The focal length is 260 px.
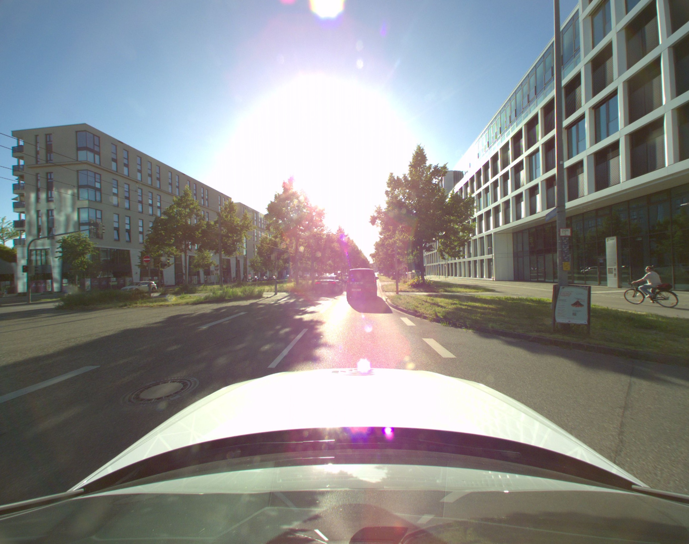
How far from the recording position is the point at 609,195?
59.1ft

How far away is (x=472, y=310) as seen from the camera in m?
9.41

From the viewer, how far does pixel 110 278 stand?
42.4 metres

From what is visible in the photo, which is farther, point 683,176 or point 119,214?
point 119,214

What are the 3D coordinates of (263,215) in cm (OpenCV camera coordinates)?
(-735, -466, 2199)

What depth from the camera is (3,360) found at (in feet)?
15.7

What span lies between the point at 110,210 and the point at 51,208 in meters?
7.14

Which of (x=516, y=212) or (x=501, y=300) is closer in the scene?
(x=501, y=300)

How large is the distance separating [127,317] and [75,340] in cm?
371

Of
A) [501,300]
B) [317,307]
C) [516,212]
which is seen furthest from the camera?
[516,212]

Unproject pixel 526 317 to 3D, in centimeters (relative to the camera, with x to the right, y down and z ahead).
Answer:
(540, 140, 784)

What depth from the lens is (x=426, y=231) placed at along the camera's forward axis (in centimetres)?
1872

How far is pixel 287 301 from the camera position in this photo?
13830 mm

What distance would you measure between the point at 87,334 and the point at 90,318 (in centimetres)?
381

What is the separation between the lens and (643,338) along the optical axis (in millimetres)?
5348

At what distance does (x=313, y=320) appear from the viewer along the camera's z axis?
331 inches

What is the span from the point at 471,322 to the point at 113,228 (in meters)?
56.3

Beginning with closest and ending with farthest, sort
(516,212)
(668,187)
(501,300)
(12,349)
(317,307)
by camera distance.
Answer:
(12,349), (317,307), (501,300), (668,187), (516,212)

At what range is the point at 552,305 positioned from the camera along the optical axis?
20.0 ft

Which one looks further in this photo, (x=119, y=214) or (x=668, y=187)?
(x=119, y=214)

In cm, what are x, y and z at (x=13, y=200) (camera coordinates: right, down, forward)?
(-5365, -1094, 4115)

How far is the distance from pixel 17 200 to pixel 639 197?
77.5 m

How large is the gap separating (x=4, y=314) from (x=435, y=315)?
1978cm
